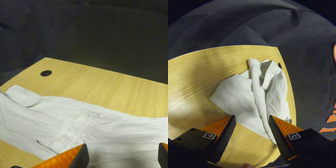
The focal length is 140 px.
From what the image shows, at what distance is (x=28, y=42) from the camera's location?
2.382 feet

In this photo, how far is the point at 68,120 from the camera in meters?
0.398

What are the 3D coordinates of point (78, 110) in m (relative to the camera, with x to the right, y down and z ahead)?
(-0.021, 0.092, 0.413)

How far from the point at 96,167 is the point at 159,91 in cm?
41.6

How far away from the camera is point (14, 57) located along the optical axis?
81.9 cm

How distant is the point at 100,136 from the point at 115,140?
3.9cm

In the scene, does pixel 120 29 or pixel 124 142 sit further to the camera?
pixel 120 29

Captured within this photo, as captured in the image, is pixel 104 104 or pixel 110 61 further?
pixel 110 61

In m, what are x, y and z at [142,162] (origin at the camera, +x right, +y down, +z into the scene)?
(0.110, 0.189, 0.219)

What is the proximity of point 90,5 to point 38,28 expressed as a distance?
323 mm

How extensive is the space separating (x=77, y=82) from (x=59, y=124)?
257 millimetres

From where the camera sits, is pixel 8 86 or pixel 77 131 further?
pixel 8 86

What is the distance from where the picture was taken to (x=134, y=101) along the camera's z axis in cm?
45.8

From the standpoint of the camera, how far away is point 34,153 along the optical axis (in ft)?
1.054

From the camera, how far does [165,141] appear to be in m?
0.259

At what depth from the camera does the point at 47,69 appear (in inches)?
29.59

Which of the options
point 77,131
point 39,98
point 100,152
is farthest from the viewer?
point 39,98

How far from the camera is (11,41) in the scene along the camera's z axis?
30.15 inches

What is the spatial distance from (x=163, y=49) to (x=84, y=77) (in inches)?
14.78

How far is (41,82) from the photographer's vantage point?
25.14 inches

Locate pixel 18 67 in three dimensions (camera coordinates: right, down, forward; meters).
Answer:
(-0.459, -0.130, 0.855)

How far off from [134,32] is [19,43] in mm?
687

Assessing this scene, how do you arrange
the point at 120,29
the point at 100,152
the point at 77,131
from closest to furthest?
the point at 100,152 → the point at 77,131 → the point at 120,29
